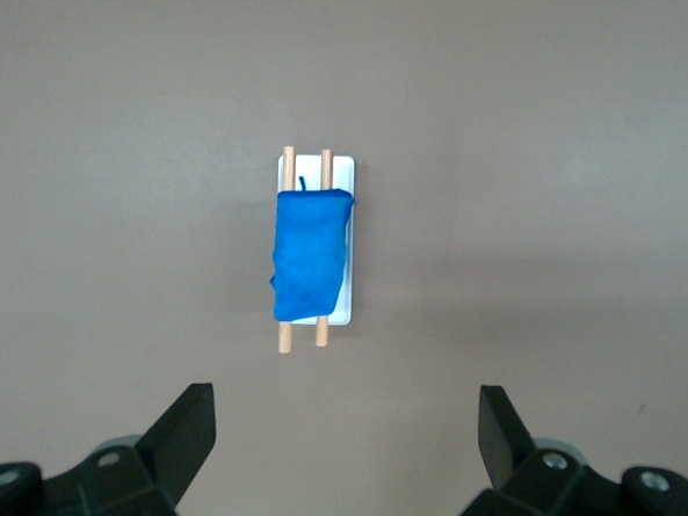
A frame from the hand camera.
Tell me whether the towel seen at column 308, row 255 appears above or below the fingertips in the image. above
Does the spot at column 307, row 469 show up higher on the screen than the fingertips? no
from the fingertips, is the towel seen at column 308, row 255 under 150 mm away no
